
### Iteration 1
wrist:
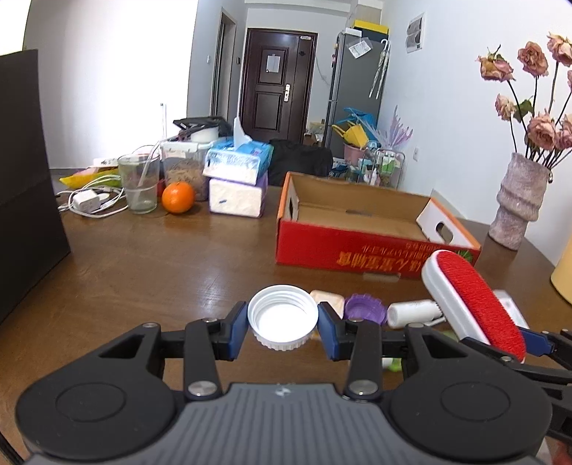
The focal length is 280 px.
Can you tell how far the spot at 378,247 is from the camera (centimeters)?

approx. 36.2cm

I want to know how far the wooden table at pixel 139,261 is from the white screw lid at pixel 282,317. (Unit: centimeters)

approx. 29.6cm

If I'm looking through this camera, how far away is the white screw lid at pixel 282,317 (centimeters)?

approx. 14.6cm

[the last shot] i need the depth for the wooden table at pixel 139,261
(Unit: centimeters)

approx. 35.4cm

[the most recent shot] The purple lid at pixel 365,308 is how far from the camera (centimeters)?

approx. 30.1cm


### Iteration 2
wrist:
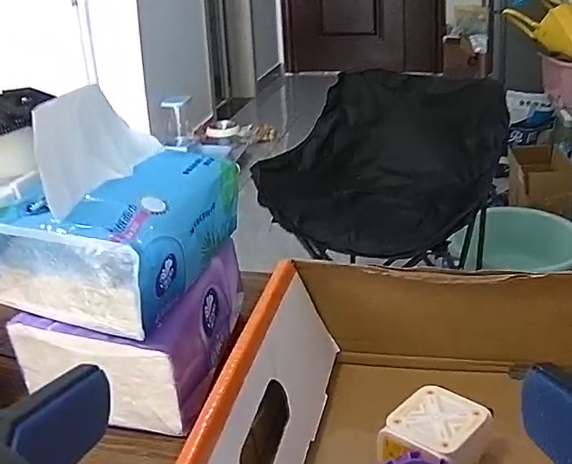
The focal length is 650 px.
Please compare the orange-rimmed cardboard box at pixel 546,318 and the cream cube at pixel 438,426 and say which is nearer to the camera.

the cream cube


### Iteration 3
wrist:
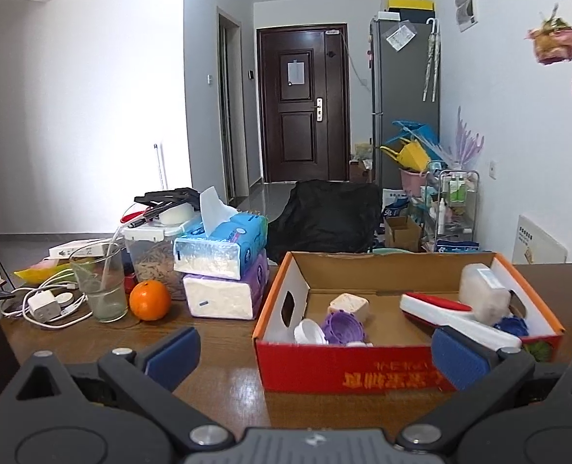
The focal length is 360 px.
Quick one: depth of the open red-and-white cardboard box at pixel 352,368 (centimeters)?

approx. 33.0cm

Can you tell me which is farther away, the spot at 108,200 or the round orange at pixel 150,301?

the spot at 108,200

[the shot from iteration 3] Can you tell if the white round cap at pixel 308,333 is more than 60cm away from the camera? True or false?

false

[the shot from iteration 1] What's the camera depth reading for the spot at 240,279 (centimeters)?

approx. 34.9cm

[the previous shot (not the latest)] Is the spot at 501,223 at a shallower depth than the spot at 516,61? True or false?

true

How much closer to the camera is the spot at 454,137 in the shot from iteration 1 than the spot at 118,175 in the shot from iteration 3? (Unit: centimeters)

154.0cm

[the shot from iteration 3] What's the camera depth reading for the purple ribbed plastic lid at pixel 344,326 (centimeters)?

approx. 43.3cm

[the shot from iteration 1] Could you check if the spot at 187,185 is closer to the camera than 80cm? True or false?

true

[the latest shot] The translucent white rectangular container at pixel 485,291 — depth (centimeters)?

approx. 41.0cm

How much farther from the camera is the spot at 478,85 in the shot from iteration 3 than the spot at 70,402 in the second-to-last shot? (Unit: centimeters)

165.7cm

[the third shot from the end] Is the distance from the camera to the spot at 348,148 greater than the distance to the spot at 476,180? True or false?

true

